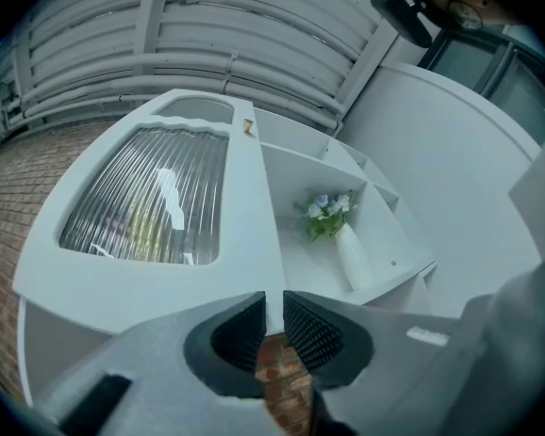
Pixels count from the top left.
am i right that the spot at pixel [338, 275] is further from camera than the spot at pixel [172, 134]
Yes
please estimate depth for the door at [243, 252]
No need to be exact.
About 13 centimeters
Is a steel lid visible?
No
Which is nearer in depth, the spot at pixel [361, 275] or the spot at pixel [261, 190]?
The spot at pixel [261, 190]
